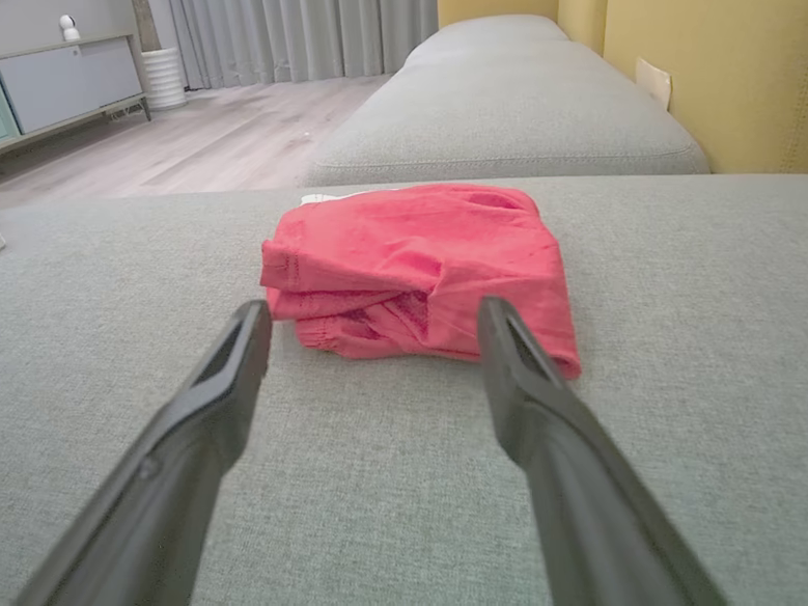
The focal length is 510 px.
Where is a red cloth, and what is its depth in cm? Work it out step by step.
Pixel: (387, 259)
Endpoints: (262, 257), (565, 285)
Apparent size = √((565 - 262)² + (285 - 257)²) = 304 px
Real size ≈ 14.4 cm
Depth = focal length · real size / apparent size = 510 · 14.4 / 304 = 24.2 cm
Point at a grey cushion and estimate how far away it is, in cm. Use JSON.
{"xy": [802, 306], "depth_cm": 25.8}
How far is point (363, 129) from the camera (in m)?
0.798
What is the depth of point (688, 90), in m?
0.770
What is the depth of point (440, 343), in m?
0.229
